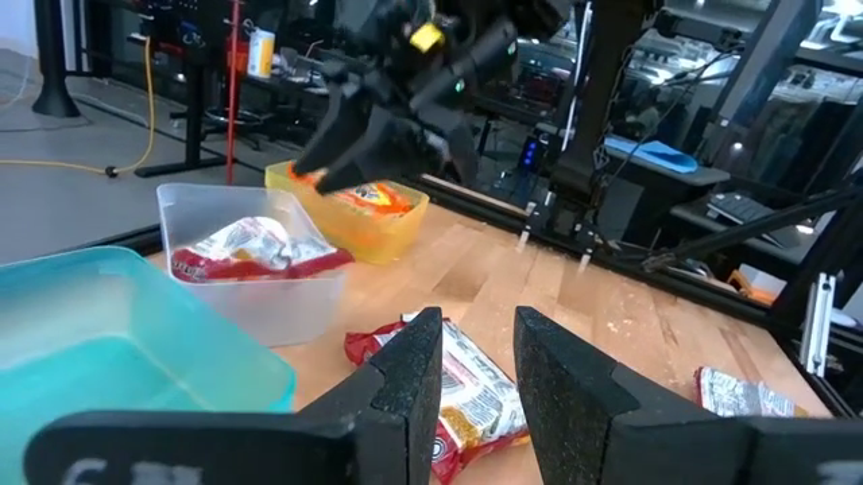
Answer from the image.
- Which direction, left or right, would the red packet near 256,249 travel in this view if relocated to the gripper's other side?
- Right.
- Were the red packet near 256,249 dragged directly toward the gripper, would it drift left or right in this view?
- Right.
- Of the statements the red packet near 256,249 is nearer or the orange packet near 371,200 is nearer, regarding closeness to the lens, which one holds?
- The red packet is nearer.
- To nudge the orange packet near 371,200 with the gripper, which way should the gripper head, left or right, from the camera's view?
- Left.
- Taking the gripper as zero, is the orange packet near 371,200's sideways error toward the camera's right or left?
- Left.
